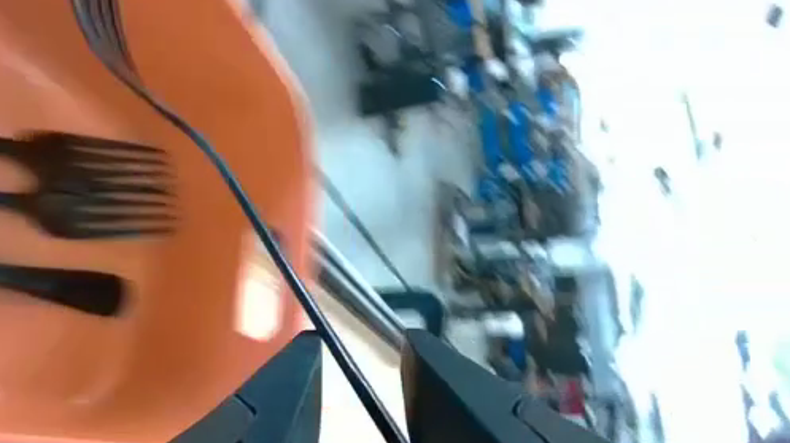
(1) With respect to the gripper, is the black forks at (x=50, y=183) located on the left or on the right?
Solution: Left, that's it.
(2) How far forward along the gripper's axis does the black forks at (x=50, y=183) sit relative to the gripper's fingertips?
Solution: 8.7 cm from the fingertips.
